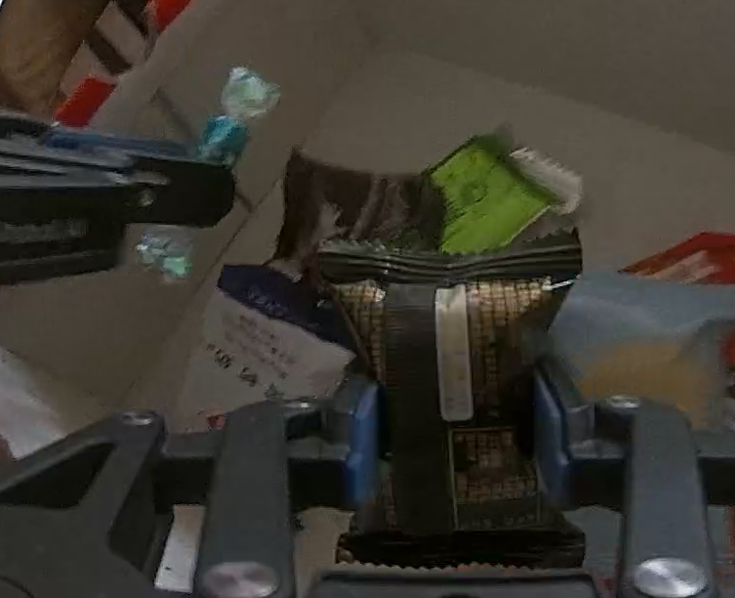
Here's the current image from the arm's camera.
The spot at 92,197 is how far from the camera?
Roughly 13.0 cm from the viewpoint.
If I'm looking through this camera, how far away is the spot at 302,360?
The depth is 22.6 cm.
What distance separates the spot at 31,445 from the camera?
Estimated at 17.2 cm.
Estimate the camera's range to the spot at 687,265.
The spot at 687,265 sits about 19.3 cm away.
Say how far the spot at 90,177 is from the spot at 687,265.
Looks like 15.8 cm.
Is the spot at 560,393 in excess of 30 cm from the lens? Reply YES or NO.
NO.
